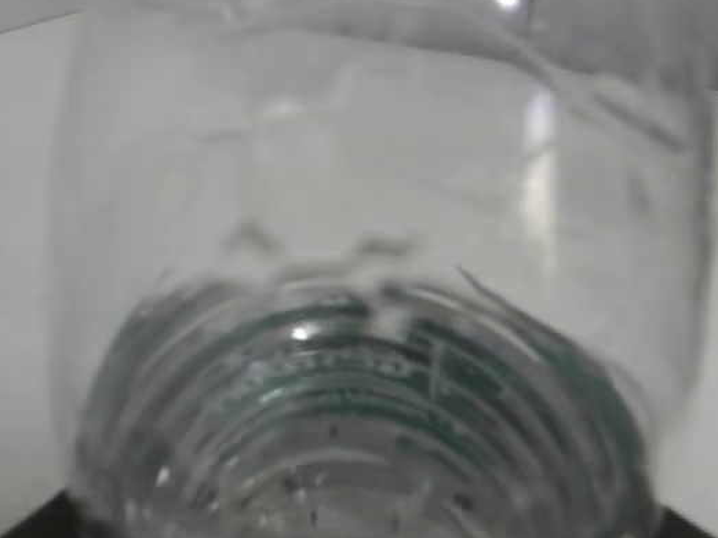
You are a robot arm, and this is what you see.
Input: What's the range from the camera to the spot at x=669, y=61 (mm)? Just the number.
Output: 567
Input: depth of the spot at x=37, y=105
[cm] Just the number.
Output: 38.3
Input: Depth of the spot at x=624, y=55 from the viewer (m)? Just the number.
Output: 0.566
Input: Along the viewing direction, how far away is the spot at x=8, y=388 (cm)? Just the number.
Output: 18.2
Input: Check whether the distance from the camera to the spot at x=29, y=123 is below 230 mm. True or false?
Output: False.
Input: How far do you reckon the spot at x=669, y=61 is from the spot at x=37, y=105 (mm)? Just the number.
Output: 483
